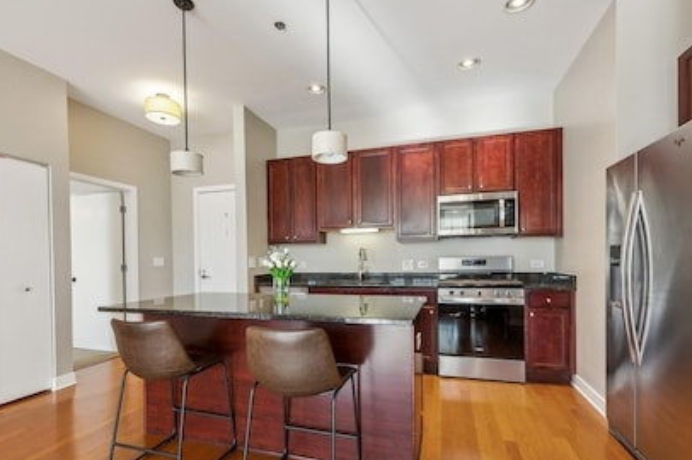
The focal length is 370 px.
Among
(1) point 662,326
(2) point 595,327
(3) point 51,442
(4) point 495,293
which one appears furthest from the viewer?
(4) point 495,293

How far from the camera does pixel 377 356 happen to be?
1990mm

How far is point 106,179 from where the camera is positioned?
14.1ft

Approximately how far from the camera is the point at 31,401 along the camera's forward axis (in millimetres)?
2994

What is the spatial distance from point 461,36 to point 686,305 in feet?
7.87

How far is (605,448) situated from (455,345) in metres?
1.45

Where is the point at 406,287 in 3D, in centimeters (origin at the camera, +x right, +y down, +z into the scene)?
(60, 60, 374)

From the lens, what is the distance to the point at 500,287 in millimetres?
3485

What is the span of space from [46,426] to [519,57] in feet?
15.6

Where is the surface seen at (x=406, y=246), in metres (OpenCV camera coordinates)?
(0.72, 0.23, 4.51)

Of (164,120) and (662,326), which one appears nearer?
(662,326)

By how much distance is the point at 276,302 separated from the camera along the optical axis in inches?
91.5

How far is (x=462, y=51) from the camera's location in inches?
131

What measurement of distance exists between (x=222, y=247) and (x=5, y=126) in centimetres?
248

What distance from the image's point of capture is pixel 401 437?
6.30 ft

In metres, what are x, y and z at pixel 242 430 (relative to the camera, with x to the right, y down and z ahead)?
(-0.65, 1.26, 2.22)

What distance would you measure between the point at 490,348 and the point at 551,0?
9.03ft

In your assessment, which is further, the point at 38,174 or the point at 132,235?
the point at 132,235

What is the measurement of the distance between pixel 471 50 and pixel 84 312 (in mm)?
5382

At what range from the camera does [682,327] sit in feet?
5.60

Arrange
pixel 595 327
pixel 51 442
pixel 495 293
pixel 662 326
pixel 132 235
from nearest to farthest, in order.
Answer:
pixel 662 326
pixel 51 442
pixel 595 327
pixel 495 293
pixel 132 235

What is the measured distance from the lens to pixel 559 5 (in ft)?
9.14
